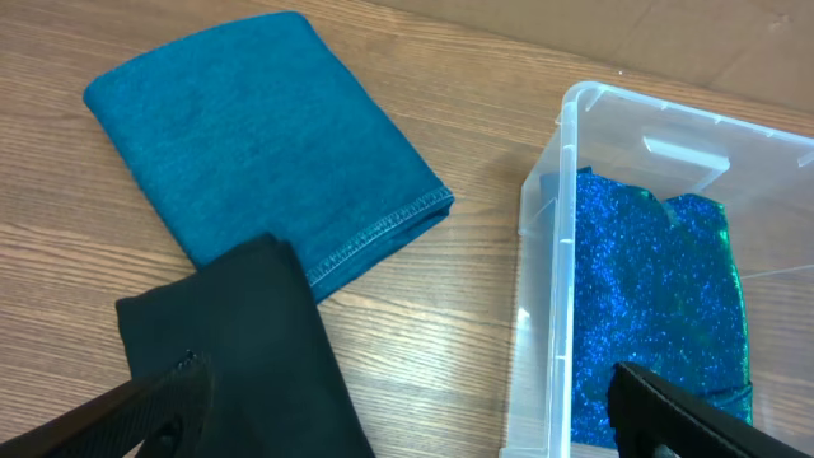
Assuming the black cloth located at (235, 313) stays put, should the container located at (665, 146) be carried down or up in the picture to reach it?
down
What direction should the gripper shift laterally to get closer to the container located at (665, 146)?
right
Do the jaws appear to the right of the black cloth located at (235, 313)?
yes
